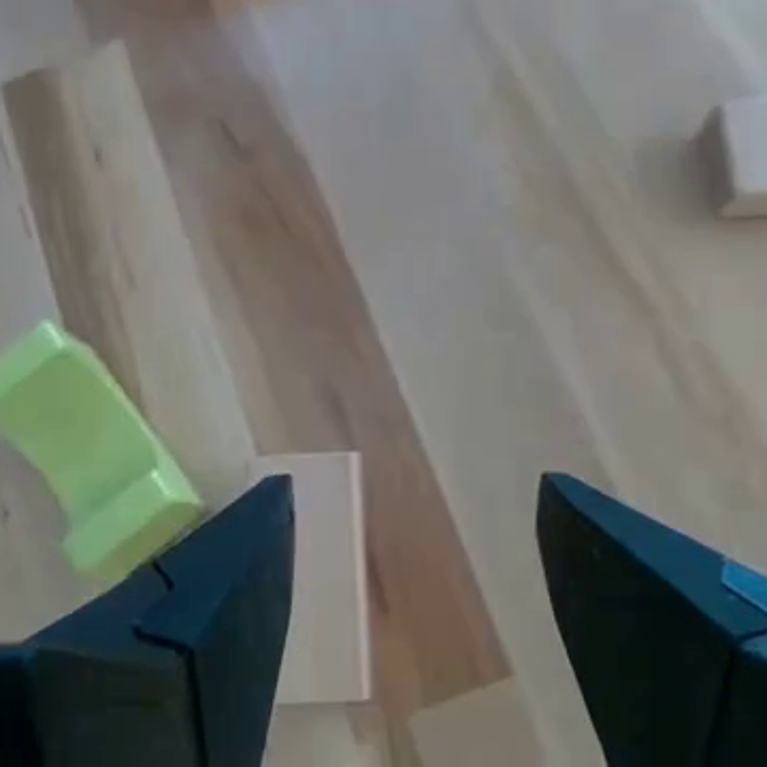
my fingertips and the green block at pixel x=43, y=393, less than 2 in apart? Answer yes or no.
no
